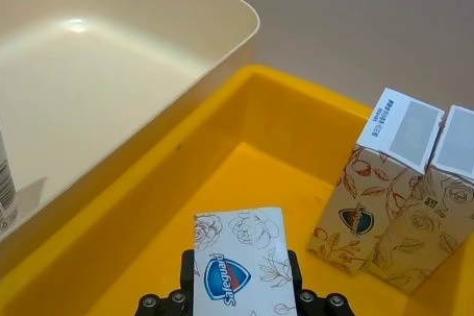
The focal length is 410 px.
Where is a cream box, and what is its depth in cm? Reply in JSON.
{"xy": [242, 301], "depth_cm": 14.2}
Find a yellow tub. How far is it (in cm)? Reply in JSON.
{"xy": [224, 168], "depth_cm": 32.2}
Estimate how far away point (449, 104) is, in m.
0.339
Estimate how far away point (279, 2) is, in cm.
35.6
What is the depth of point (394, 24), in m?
0.322
